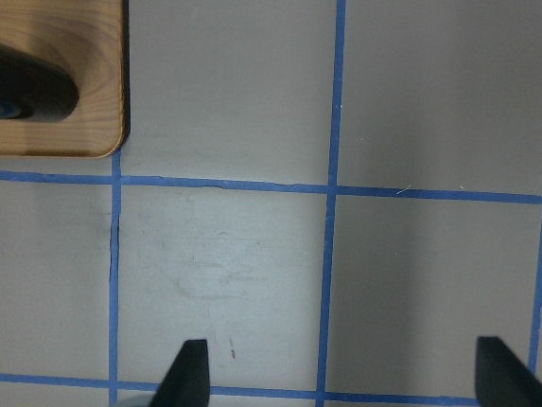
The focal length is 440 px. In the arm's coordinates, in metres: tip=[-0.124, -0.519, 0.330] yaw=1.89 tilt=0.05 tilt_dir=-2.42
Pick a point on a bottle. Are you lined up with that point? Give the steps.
Bottle: pixel (39, 92)
Going straight down, the gripper lands at: (322, 223)
Offset right in the image ≈ -0.267 m
Offset up in the image ≈ 0.138 m
Image right, in the arm's axes = (cos(yaw), sin(yaw)) = (cos(1.89), sin(1.89)) = (-0.314, 0.949)
Image up, in the arm's axes = (-sin(yaw), cos(yaw)) = (-0.949, -0.314)
Move = offset right · image right + offset up · image up = -0.267 · (-0.314, 0.949) + 0.138 · (-0.949, -0.314) = (-0.047, -0.297) m
Goal = tip + move = (-0.124, -0.519) + (-0.047, -0.297) = (-0.171, -0.816) m
Length of the move = √((-0.047)² + (-0.297)²) = 0.301 m
Lined up (within 0.02 m)? 0.301 ≥ 0.02, so no
